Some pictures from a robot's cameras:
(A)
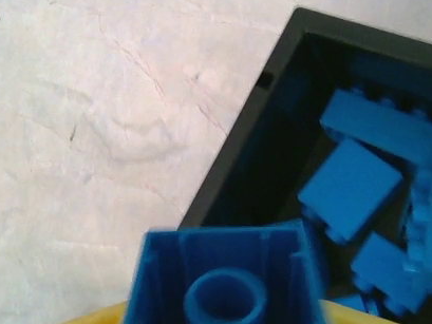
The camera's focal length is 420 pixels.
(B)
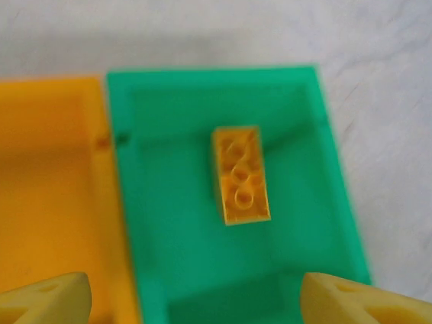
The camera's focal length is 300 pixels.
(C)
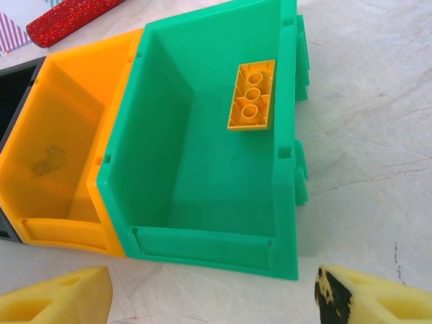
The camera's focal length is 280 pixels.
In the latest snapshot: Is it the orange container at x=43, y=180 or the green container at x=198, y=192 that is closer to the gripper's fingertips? green container
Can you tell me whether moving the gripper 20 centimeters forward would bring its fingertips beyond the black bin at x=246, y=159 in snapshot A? yes
